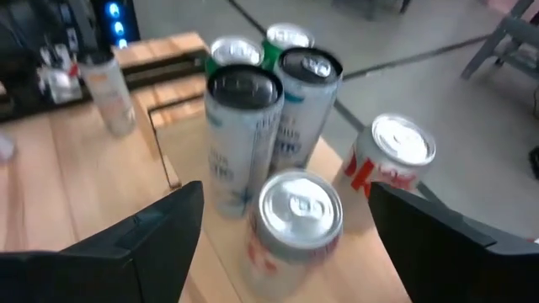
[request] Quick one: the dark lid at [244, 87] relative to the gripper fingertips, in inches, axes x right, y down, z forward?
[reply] -1.0, -2.4, 3.1
